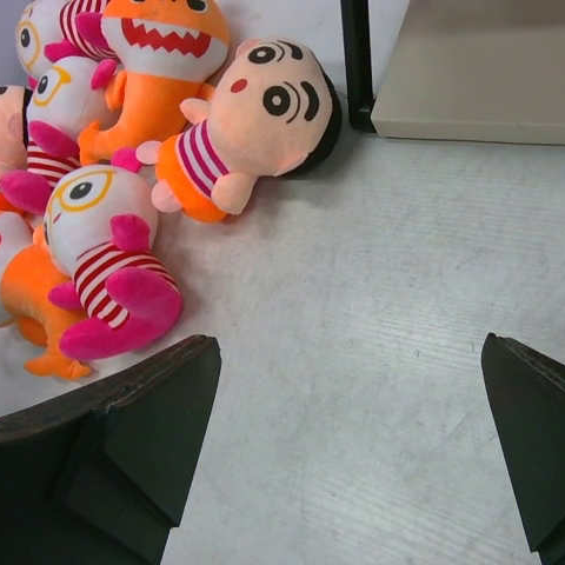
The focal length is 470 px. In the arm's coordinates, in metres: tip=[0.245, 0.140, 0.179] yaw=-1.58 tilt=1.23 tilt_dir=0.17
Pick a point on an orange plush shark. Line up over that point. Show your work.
Orange plush shark: pixel (171, 44)
Where the gripper would land: (465, 387)
Gap right in the image ≈ -0.249 m
Gap up in the image ≈ 0.332 m
Image right, in the arm's axes = (cos(yaw), sin(yaw)) = (cos(-1.58), sin(-1.58)) = (-0.009, -1.000)
Image up, in the arm's axes = (-sin(yaw), cos(yaw)) = (1.000, -0.009)
Move = gap right × image right + gap up × image up = -0.249 × (-0.009, -1.000) + 0.332 × (1.000, -0.009) = (0.334, 0.246) m
Goal = tip + move = (0.245, 0.140) + (0.334, 0.246) = (0.579, 0.386) m
Distance to move = √(0.334² + 0.246²) = 0.415 m
Lined up to begin with (within 0.02 m)? 0.415 ≥ 0.02, so no
